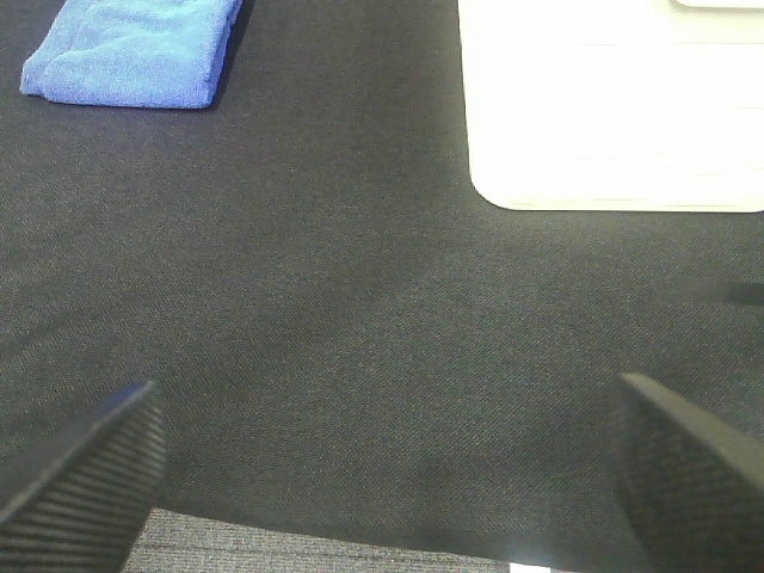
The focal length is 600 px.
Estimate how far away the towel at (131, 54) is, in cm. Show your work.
Real size ≈ 16.0 cm
Edges: (34, 54), (225, 54)
Size in the image = 225 - 34 = 191 px
Distance = focal length × real size / size in the image = 600 × 16.0 / 191 = 50.3 cm
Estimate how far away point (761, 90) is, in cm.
44.2
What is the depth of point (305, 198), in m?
0.433
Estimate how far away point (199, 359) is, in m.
0.364
